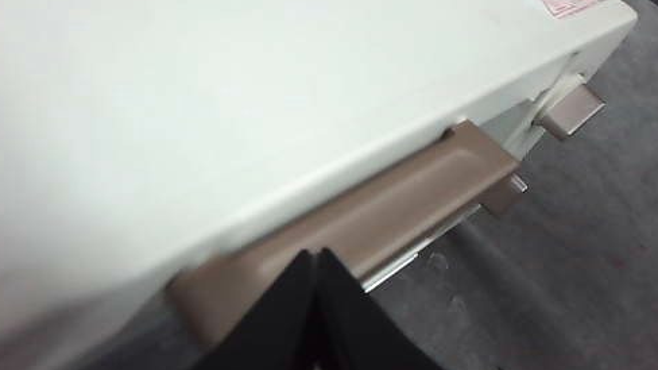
the handle approach depth from the fingertips: 0.06 meters.
the handle left-right relation to gripper: Right.
